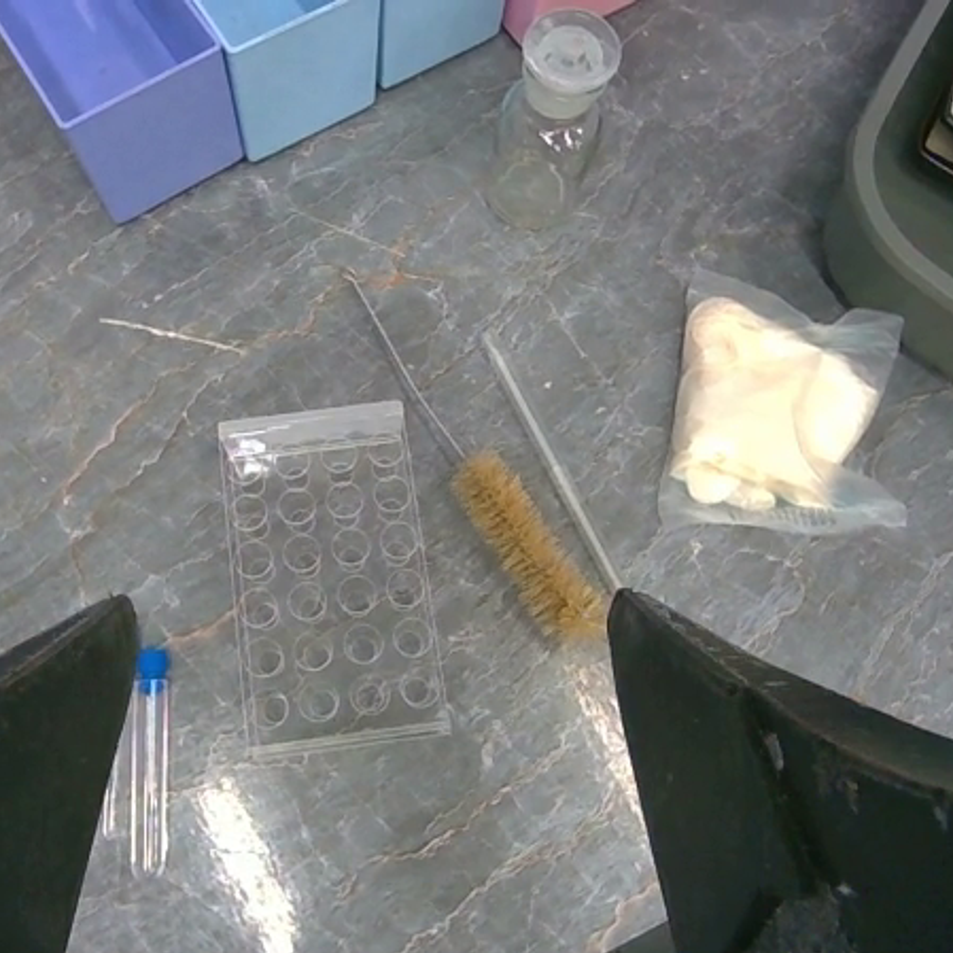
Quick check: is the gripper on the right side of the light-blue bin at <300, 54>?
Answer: Yes.
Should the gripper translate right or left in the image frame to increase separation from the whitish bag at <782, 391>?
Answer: Left.
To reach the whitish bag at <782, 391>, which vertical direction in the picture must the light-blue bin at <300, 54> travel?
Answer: Down.
